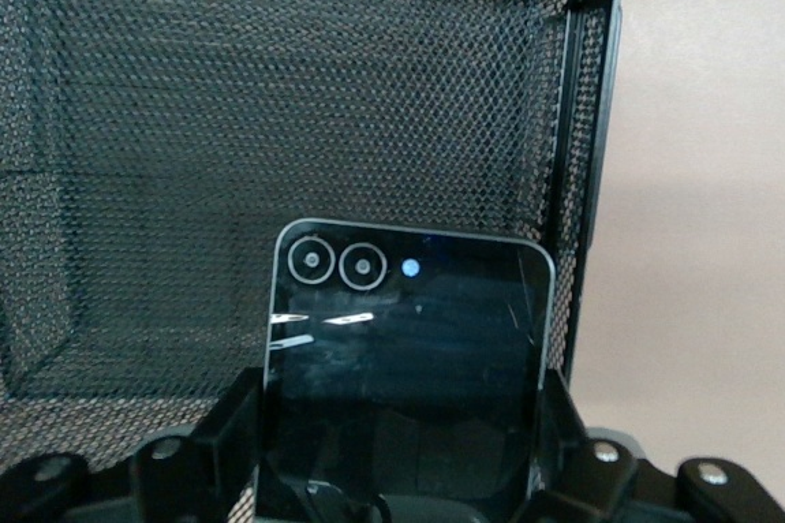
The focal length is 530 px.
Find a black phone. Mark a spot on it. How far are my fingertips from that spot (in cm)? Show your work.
Where the fingertips would meet: pixel (405, 389), depth: about 16.4 cm
Black phone: pixel (404, 362), depth: about 14.0 cm
Ahead = object depth - fingertip depth = 14.0 - 16.4 = -2.4 cm
Right of the fingertips: about 0.1 cm
Down from the fingertips: about -1.6 cm
Distance = sqrt(ahead^2 + right^2 + down^2) = sqrt((-2.4)^2 + 0.1^2 + (-1.6)^2) = 2.9 cm
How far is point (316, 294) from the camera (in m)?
0.138
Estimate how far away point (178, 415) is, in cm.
26.5
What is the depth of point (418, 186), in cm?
31.2
